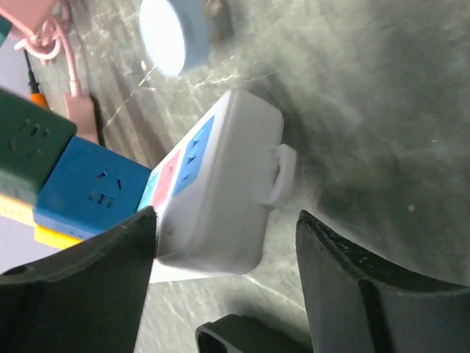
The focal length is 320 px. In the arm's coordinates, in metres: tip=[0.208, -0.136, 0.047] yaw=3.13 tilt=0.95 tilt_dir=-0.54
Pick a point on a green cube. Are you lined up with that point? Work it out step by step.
Green cube: at (4, 143)
Spot straight below the gripper: (227, 215)
Offset right in the image ≈ -0.135 m
Offset up in the image ≈ 0.013 m
Image right, in the arm's axes = (cos(yaw), sin(yaw)) = (cos(3.13), sin(3.13)) = (-1.000, 0.012)
Image up, in the arm's axes = (-sin(yaw), cos(yaw)) = (-0.012, -1.000)
Move = offset right × image right + offset up × image up = -0.135 × (-1.000, 0.012) + 0.013 × (-0.012, -1.000) = (0.135, -0.015) m
New position = tip + move = (0.208, -0.136) + (0.135, -0.015) = (0.343, -0.151) m
Distance to move = √(0.135² + (-0.015)²) = 0.136 m
Lined up (within 0.02 m)? 0.136 ≥ 0.02, so no
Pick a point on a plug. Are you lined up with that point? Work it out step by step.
Plug: at (78, 103)
Spot straight below the gripper: (227, 215)
Offset right in the image ≈ -0.307 m
Offset up in the image ≈ -0.006 m (as if seen from straight overhead; perspective puts the point's pixel above the landing spot)
Image right, in the arm's axes = (cos(yaw), sin(yaw)) = (cos(3.13), sin(3.13)) = (-1.000, 0.012)
Image up, in the arm's axes = (-sin(yaw), cos(yaw)) = (-0.012, -1.000)
Move = offset right × image right + offset up × image up = -0.307 × (-1.000, 0.012) + (-0.006) × (-0.012, -1.000) = (0.307, 0.002) m
New position = tip + move = (0.208, -0.136) + (0.307, 0.002) = (0.515, -0.134) m
Distance to move = √(0.307² + 0.002²) = 0.307 m
Lined up (within 0.02 m)? 0.307 ≥ 0.02, so no
